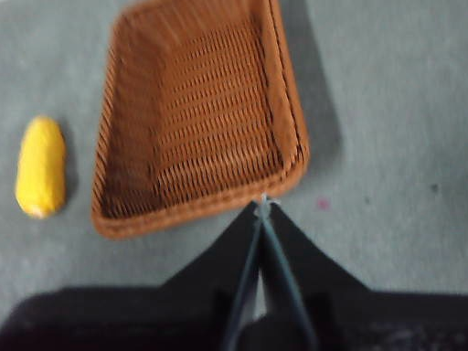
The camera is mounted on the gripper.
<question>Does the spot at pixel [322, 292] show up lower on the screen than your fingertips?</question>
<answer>yes</answer>
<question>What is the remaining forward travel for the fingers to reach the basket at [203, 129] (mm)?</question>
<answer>277 mm</answer>
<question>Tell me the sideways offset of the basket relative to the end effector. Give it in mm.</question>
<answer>left: 64 mm</answer>
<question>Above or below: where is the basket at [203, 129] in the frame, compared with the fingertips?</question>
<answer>above</answer>
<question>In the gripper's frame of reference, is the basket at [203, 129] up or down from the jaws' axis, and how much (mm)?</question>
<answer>down: 79 mm</answer>
